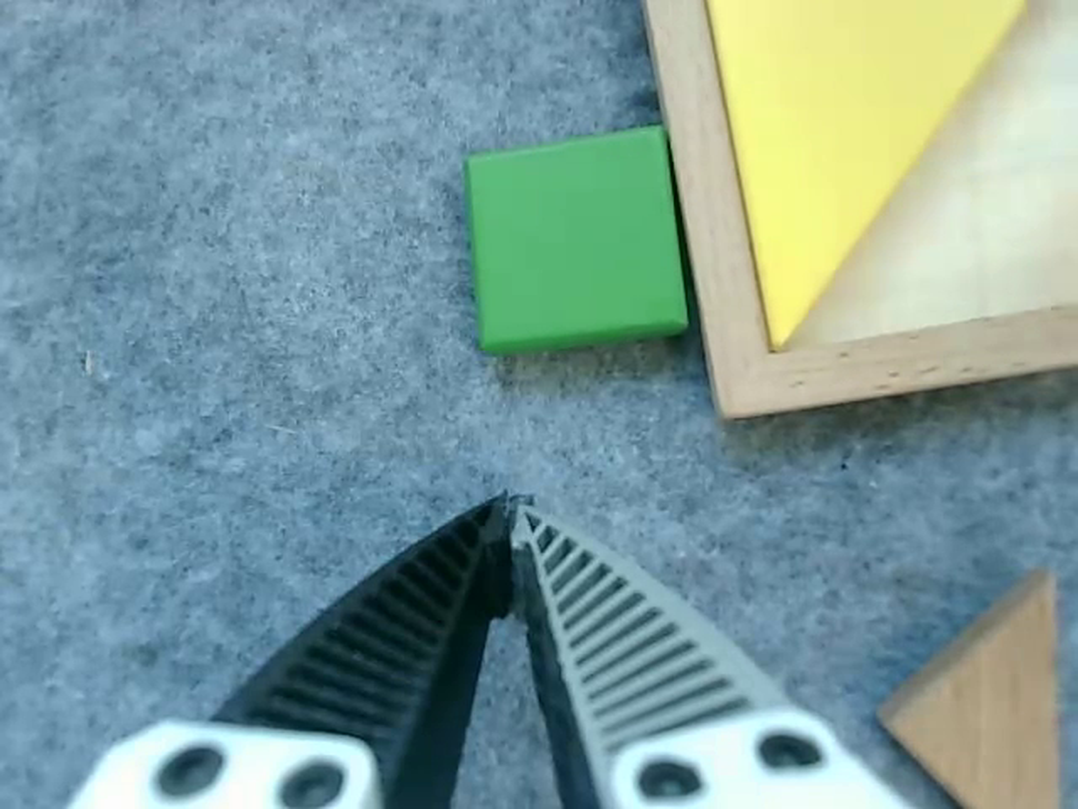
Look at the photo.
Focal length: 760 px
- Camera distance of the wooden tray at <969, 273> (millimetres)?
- 123 millimetres
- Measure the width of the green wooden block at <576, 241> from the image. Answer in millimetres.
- 33 millimetres
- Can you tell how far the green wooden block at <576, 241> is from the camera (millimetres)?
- 123 millimetres
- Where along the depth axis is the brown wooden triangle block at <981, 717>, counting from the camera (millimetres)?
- 113 millimetres
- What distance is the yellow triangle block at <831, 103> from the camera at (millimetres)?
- 121 millimetres
